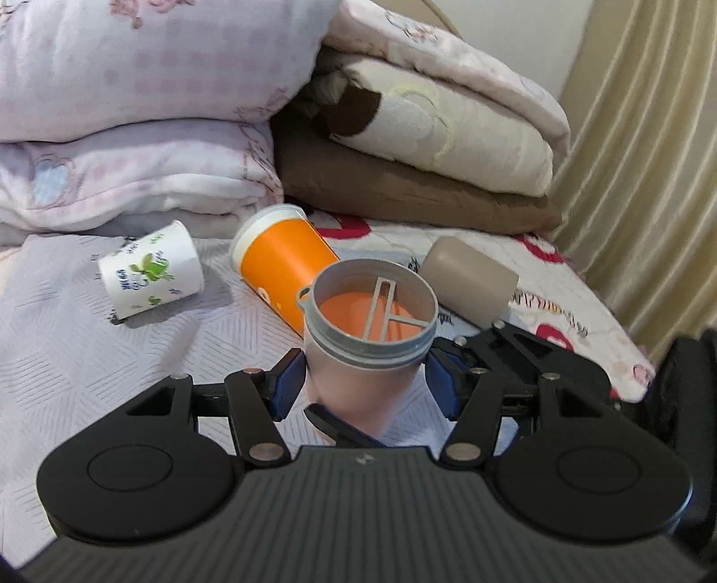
Which way should the camera pan to push the beige cup at (471,280) further from the centre of the view, right or left?
left
Which way, right or left, would the translucent pink shaker cup at (359,381) travel in the picture if someone kicked it straight at the white paper cup at (150,271)?
left
If a vertical crop line were drawn between the translucent pink shaker cup at (359,381) and the white paper cup at (150,271), which side, right or left, should you keep to retain the white paper cup at (150,271)?
left
To swap the orange cup at (287,265) and the beige cup at (471,280), which way should someone at the camera slide the beige cup at (471,280), left or right?
left
